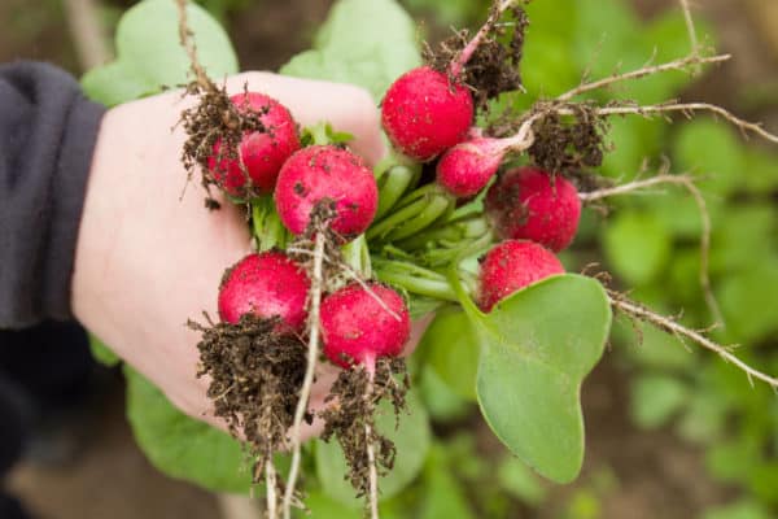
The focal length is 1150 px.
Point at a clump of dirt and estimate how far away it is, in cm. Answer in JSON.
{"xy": [253, 380], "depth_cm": 28.7}
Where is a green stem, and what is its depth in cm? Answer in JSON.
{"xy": [447, 234], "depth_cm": 34.3}
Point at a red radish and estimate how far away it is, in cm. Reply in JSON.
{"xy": [257, 148], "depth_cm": 30.7}
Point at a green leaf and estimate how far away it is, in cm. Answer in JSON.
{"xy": [541, 369], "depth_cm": 28.7}
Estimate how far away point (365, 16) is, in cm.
40.4
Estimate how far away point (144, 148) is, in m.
0.34
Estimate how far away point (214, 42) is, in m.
0.39
